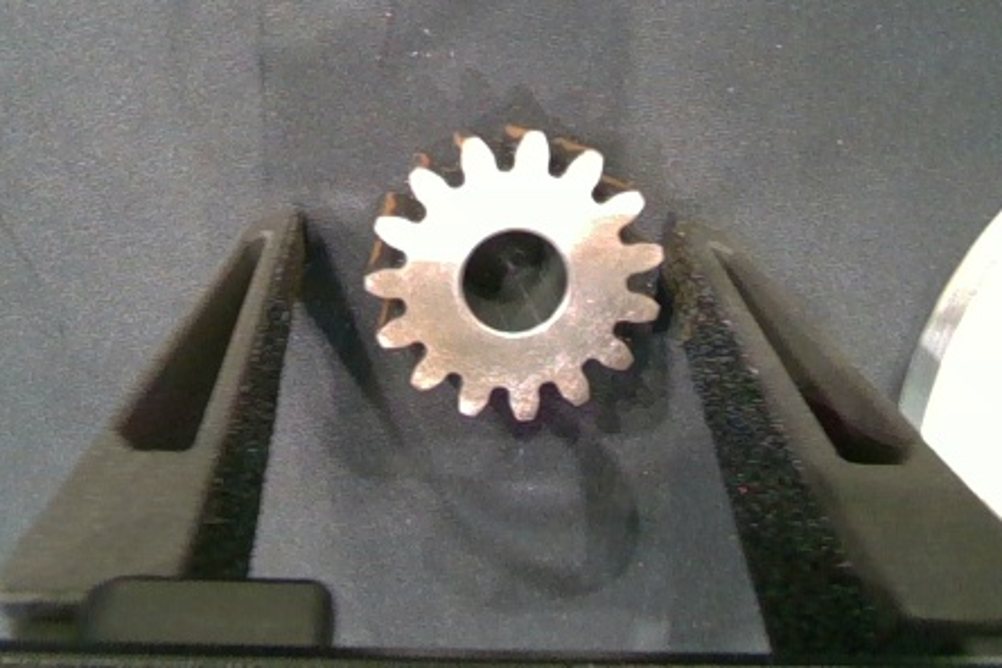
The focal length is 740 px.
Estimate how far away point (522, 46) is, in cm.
12.0
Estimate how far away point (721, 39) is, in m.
0.120
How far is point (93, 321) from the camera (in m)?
0.131
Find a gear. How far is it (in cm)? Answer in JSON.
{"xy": [508, 280], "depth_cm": 12.5}
